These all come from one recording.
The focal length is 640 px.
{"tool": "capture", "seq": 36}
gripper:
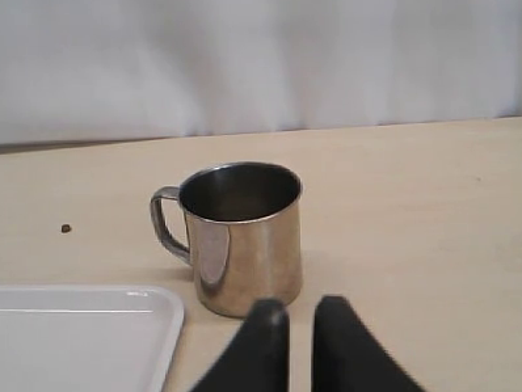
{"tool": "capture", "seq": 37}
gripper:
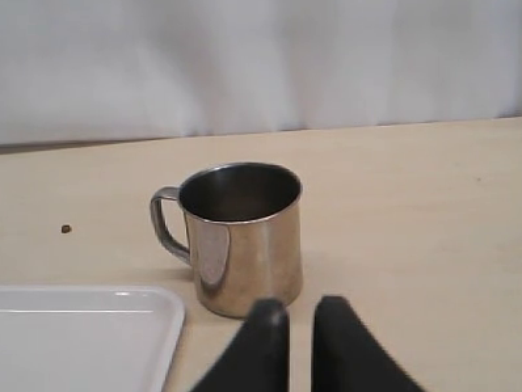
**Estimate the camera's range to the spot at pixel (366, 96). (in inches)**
The camera is separated from the spot at pixel (366, 96) by 27.0 inches.

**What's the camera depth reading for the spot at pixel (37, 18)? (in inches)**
The spot at pixel (37, 18) lies at roughly 24.8 inches from the camera.

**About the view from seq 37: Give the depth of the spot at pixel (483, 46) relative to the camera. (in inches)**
From the lens, the spot at pixel (483, 46) is about 26.0 inches away.

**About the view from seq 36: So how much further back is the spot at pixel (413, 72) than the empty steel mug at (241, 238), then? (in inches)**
The spot at pixel (413, 72) is farther from the camera than the empty steel mug at (241, 238) by 10.7 inches.

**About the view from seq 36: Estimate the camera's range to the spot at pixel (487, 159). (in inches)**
Judging by eye, the spot at pixel (487, 159) is 24.5 inches from the camera.

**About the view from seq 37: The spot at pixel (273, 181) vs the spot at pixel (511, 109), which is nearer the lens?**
Of the spot at pixel (273, 181) and the spot at pixel (511, 109), nearest the camera position is the spot at pixel (273, 181).

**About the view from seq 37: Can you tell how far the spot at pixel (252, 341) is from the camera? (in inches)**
The camera's distance to the spot at pixel (252, 341) comes out to 3.8 inches.

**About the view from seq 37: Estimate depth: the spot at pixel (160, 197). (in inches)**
Judging by eye, the spot at pixel (160, 197) is 18.0 inches from the camera.

